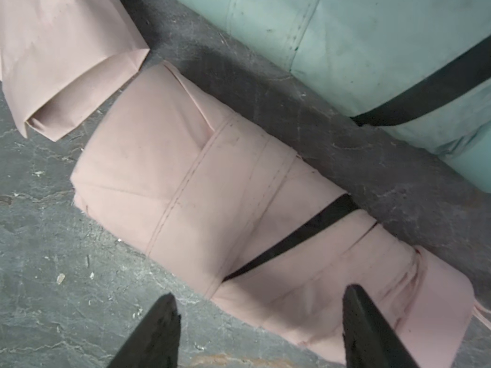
From the fingertips, the distance to the bare pink umbrella seen at (204, 192) comes to 0.044 m.
